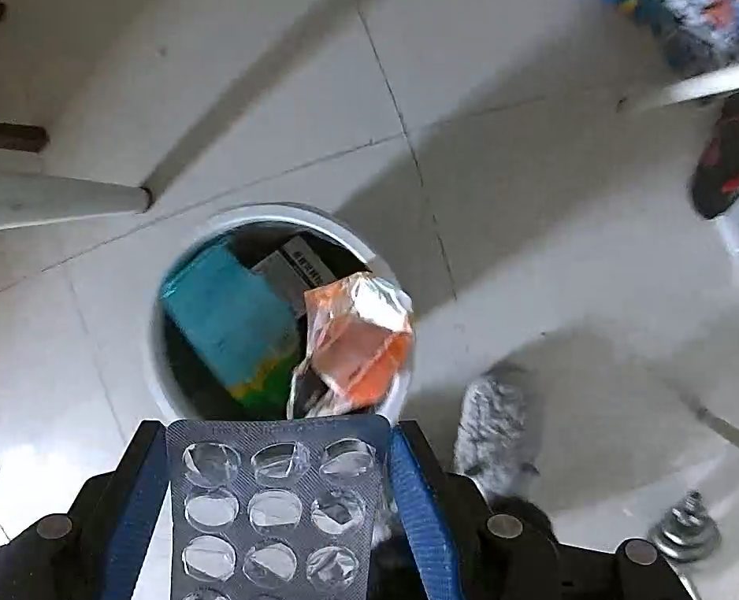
range to pixel x=187, y=445: 0.113m
distance camera to pixel x=154, y=331: 0.407m
pixel x=279, y=441-to-pixel x=534, y=417 depth gap: 0.506m
distance pixel x=534, y=417 to pixel x=154, y=331: 0.491m
pixel x=516, y=457 → pixel x=327, y=541 length: 0.531m
camera-to-pixel x=516, y=457 distance: 0.581m
